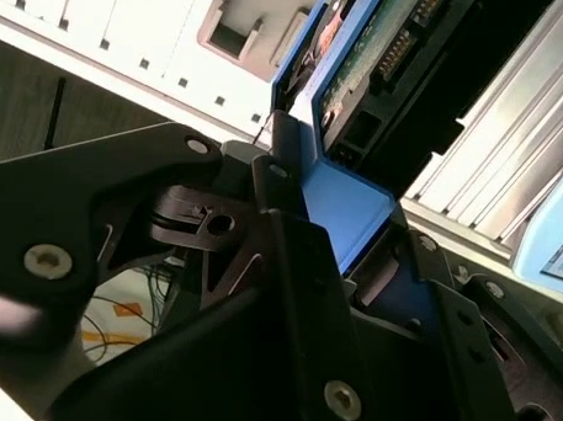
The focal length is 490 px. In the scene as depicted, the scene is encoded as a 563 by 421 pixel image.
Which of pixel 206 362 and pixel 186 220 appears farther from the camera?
pixel 186 220

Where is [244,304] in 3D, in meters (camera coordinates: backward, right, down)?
(-0.082, -0.006, 0.016)

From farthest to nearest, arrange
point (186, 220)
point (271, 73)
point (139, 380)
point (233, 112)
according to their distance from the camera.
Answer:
1. point (233, 112)
2. point (271, 73)
3. point (186, 220)
4. point (139, 380)

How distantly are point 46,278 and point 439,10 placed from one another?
0.326 ft

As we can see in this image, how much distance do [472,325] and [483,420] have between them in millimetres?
24

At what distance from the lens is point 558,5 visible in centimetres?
42.8

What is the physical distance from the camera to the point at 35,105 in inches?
53.72

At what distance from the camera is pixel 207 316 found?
0.077 m

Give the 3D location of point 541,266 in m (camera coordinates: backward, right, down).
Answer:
(-0.534, 0.288, 0.062)

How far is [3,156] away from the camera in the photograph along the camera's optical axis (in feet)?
4.782

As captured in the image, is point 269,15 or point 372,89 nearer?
point 372,89

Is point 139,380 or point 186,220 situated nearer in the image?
point 139,380

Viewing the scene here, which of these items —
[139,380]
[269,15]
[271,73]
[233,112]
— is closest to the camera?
[139,380]

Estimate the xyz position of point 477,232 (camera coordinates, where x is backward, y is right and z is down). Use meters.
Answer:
(-0.562, 0.228, 0.025)

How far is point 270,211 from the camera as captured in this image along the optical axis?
97 mm

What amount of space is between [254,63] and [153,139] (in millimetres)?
372

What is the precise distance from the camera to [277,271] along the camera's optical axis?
85 millimetres

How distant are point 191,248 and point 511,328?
77 mm

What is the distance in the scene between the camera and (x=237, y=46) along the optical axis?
43.1cm

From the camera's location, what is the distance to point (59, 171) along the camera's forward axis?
0.275 ft

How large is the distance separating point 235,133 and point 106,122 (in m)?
1.005

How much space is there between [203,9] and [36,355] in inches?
16.71

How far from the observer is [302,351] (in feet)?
0.232
